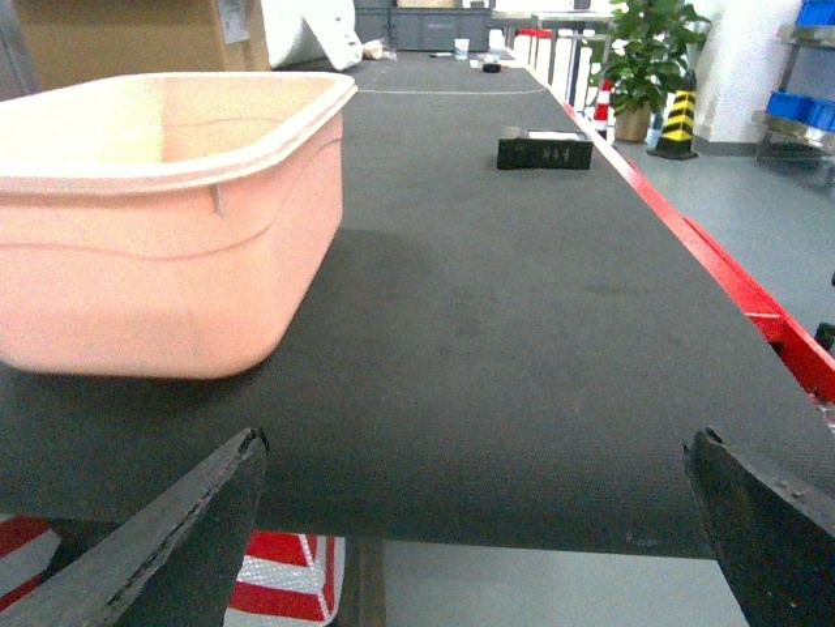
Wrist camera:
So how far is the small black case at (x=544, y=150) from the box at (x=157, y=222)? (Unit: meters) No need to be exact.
Roughly 0.65m.
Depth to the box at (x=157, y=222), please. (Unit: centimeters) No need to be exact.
Estimated at 25cm.
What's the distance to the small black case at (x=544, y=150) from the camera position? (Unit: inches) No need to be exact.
It's about 31in away.
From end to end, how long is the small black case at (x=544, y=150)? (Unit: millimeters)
Around 143mm, longest side.
